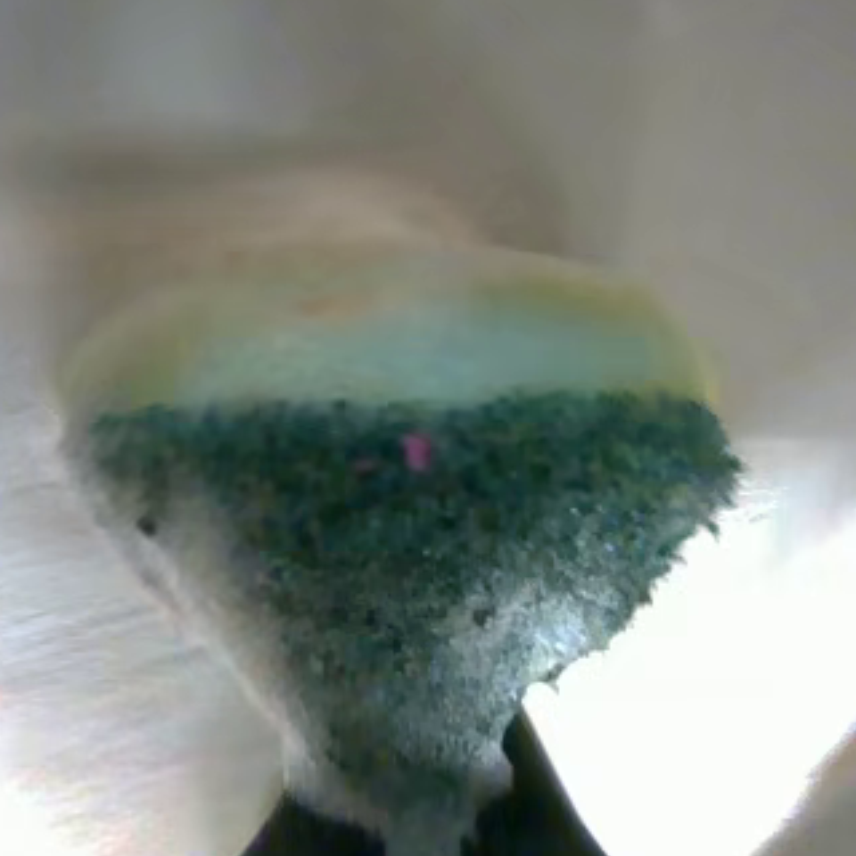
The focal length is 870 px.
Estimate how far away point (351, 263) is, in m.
0.075
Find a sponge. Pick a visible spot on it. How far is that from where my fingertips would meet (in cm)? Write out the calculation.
Where the fingertips would meet: pixel (423, 699), depth ≈ 9.5 cm
Sponge: pixel (397, 440), depth ≈ 6.7 cm
Ahead = object depth - fingertip depth = 6.7 - 9.5 = -2.8 cm
Right of the fingertips ≈ -0.2 cm
Down from the fingertips ≈ -3.0 cm
Total distance = √(ahead² + right² + down²) = √((-2.8)² + (-0.2)² + (-3.0)²) = 4.1 cm
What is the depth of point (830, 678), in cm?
12.7
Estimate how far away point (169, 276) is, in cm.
7.1
